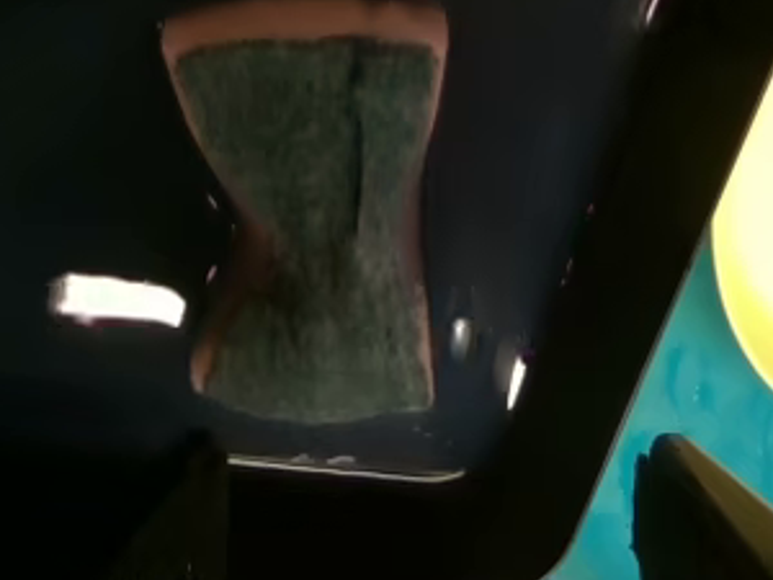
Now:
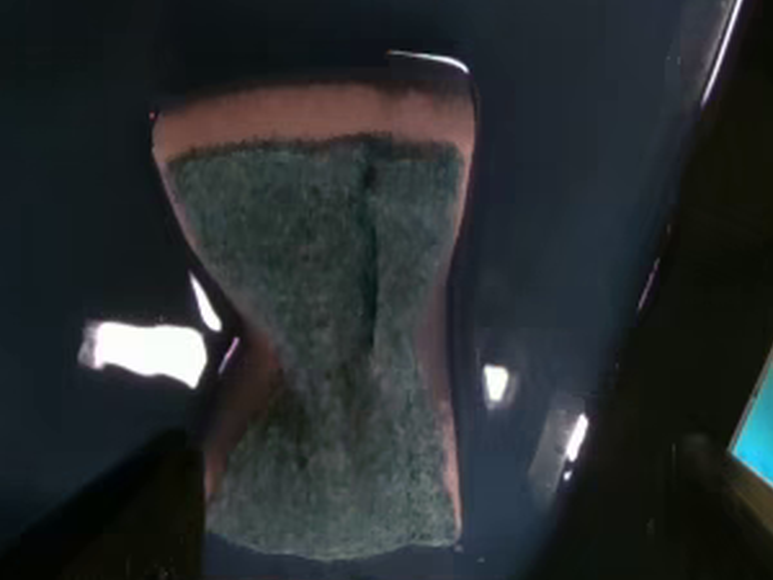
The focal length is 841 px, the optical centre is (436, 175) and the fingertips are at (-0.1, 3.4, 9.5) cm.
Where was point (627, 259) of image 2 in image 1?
[581, 162]
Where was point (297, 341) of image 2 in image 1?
[290, 224]
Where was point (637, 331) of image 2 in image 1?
[587, 230]
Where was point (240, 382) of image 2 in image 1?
[237, 266]
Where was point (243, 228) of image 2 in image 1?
[243, 118]
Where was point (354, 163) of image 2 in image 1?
[342, 60]
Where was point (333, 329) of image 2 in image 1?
[323, 210]
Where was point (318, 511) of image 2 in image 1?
[308, 378]
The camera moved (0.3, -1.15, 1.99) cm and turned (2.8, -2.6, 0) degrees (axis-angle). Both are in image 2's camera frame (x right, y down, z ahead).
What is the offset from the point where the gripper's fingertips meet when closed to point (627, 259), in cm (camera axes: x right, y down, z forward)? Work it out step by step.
Same point in image 1: (581, 162)
Lens distortion: small
Without the rotation = (581, 162) rotated by (-2.8, 2.6, 0) degrees = (621, 203)
Parallax in y = 203 − 259 = -56 px
Pixels from centre = 203 − 175 = 28 px
Depth = (focal length × move down − pixels from centre × move ahead) ÷ parallax = (841 × (-1.15) − 28 × 1.99) ÷ (-56) = (-967.15 − 55.72) ÷ (-56) = -1022.87 ÷ (-56) = 18.3 cm
Right of the camera = (x − centre x) × depth ÷ focal length = (627 − 436) × 18.3 ÷ 841 = 4.2 cm
Down from the camera = (y − centre y) × depth ÷ focal length = (259 − 175) × 18.3 ÷ 841 = 1.8 cm
Offset = (right, down, depth) − fingertips = (4.2, 1.8, 18.3) − (-0.1, 3.4, 9.5) = (4.3, -1.6, 8.8) cm
Would closing now pinch that exact spot? no
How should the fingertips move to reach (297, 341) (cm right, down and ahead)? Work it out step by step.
Same point in image 1: (290, 224)
Lens distortion: small
Without the rotation = (290, 224) rotated by (-2.8, 2.6, 0) degrees = (329, 265)
Parallax in y = 265 − 341 = -76 px
Pixels from centre = 265 − 175 = 90 px
Depth = (focal length × move down − pixels from centre × move ahead) ÷ parallax = (841 × (-1.15) − 90 × 1.99) ÷ (-76) = (-967.15 − 179.1) ÷ (-76) = -1146.25 ÷ (-76) = 15.1 cm
Right of the camera = (x − centre x) × depth ÷ focal length = (297 − 436) × 15.1 ÷ 841 = -2.5 cm
Down from the camera = (y − centre y) × depth ÷ focal length = (341 − 175) × 15.1 ÷ 841 = 3.0 cm
Offset = (right, down, depth) − fingertips = (-2.5, 3.0, 15.1) − (-0.1, 3.4, 9.5) = (-2.4, -0.4, 5.6) cm
Would closing now pinch that exact spot? no
